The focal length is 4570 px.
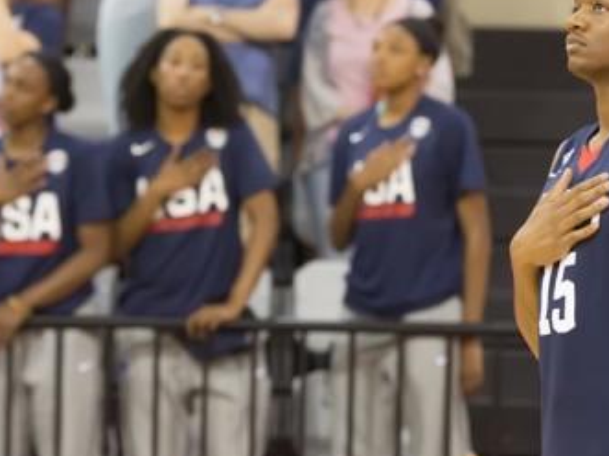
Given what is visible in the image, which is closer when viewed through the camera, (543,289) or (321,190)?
(543,289)

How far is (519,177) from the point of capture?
21899 millimetres

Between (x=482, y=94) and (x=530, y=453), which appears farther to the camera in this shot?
(x=482, y=94)

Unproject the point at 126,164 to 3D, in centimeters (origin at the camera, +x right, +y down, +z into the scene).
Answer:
(-70, -25, 1790)

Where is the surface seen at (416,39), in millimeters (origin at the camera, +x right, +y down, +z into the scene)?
(444, -745, 18082)

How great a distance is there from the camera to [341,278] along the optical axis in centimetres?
1867

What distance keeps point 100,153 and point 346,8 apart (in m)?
2.11

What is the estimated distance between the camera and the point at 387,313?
1759 centimetres

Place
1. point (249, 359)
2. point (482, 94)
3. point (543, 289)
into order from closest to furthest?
point (543, 289) < point (249, 359) < point (482, 94)

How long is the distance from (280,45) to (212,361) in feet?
14.4

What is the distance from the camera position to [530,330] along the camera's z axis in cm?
1117

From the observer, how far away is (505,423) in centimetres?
1875

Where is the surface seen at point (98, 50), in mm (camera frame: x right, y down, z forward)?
(-992, -855, 22052)

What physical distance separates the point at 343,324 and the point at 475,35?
7234mm

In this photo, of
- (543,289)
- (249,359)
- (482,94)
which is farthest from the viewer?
(482,94)

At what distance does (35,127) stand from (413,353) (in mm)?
2044

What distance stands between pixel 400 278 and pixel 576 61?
22.9 ft

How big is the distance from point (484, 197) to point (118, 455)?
5.82 feet

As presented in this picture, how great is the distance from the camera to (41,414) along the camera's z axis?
17.4 meters

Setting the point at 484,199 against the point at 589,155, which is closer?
the point at 589,155

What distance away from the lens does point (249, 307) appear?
18.1m

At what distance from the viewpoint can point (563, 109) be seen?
22353 mm

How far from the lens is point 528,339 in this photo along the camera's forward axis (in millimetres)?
11289
